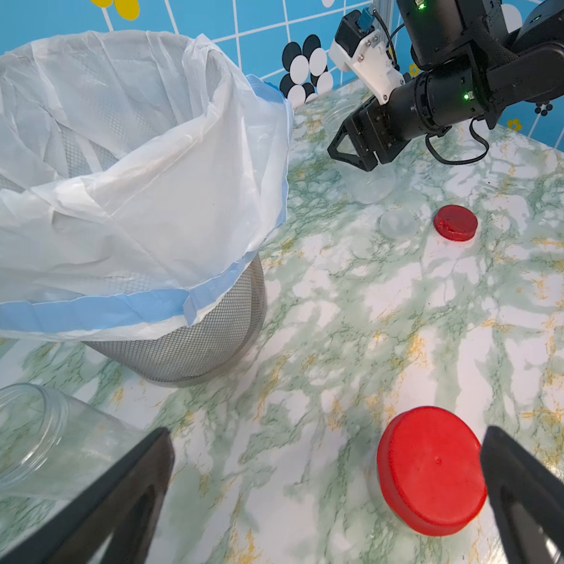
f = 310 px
How big is the sideways gap from the hand to the white plastic bag @ <152, 183>, and which way?
A: left 0.091 meters B: right 0.091 meters
A
